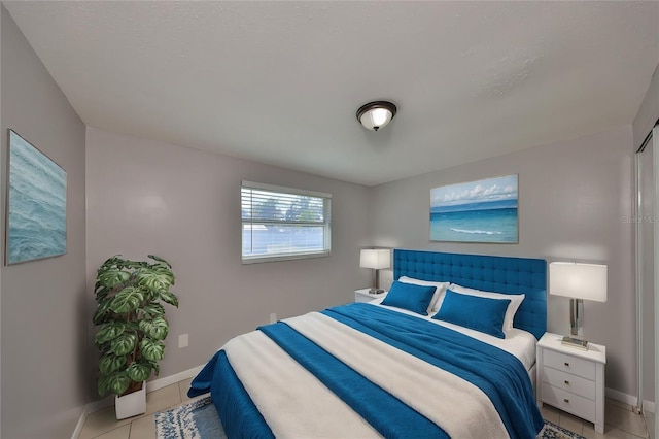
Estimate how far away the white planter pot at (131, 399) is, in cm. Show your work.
Edges: (145, 381), (117, 419)
Real size ≈ 37.7 cm
Apparent size = sqrt((145 - 117)^2 + (419 - 381)^2) = 47 px
Focal length ≈ 260 px
Depth = focal length * real size / apparent size = 260 * 37.7 / 47 = 208.6 cm
